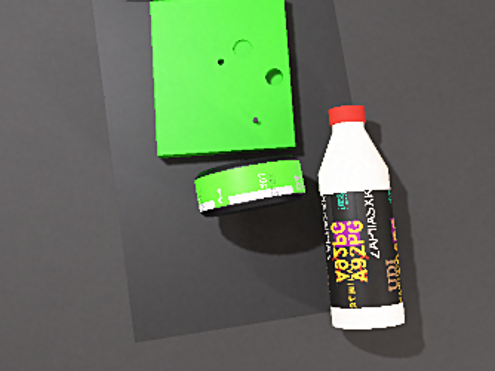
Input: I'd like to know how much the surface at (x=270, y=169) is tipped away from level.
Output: 23°
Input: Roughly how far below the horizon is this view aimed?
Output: 86°
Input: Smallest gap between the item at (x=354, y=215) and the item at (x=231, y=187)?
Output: 1.5 centimetres
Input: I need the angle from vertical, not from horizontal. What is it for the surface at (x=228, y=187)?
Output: 67°
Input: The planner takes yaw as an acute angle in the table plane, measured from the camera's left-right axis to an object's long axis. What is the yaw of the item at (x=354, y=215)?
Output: 85°
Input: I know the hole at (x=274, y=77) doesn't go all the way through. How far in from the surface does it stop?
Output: 1.2 centimetres
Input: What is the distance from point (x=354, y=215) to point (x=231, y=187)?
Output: 10.0 centimetres
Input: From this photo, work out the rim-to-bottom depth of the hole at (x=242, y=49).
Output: 0.3 centimetres
